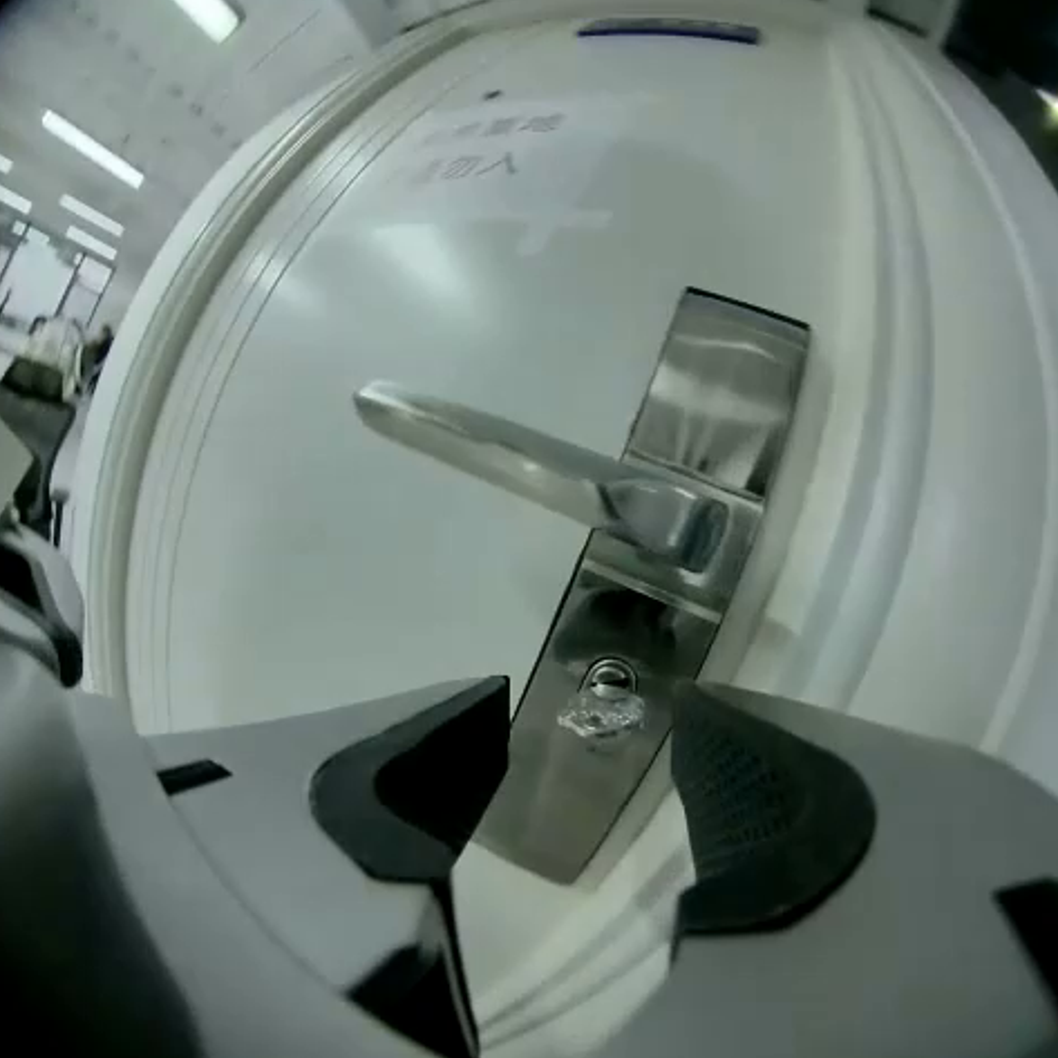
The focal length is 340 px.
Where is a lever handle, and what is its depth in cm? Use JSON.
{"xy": [669, 520], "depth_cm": 9.0}
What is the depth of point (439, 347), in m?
0.19
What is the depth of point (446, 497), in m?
0.18
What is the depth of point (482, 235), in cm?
19.8
